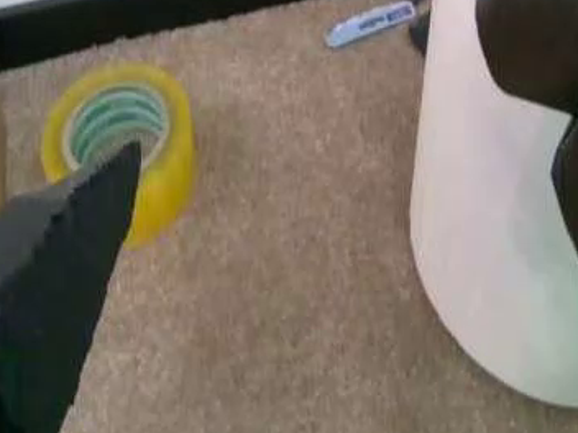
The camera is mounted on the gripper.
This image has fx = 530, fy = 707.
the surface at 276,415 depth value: 15 inches
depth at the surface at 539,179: 10 inches
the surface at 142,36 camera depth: 22 inches
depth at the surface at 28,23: 20 inches
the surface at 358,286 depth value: 16 inches
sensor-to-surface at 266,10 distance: 23 inches
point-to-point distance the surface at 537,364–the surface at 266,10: 15 inches
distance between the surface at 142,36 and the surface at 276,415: 13 inches
